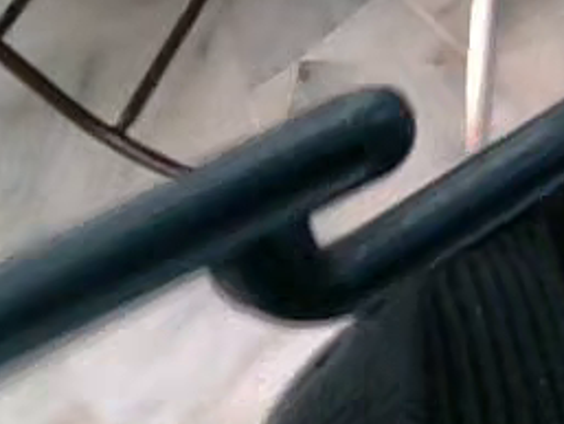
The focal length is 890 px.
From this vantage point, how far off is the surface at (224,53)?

approximately 1113 mm

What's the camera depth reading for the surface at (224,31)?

approximately 1134 mm

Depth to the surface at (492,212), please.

approximately 75 mm

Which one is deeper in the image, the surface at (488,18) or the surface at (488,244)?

the surface at (488,18)

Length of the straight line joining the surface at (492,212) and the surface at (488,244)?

approximately 3 mm

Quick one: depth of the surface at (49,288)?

approximately 64 mm

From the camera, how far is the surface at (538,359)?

approximately 64 mm

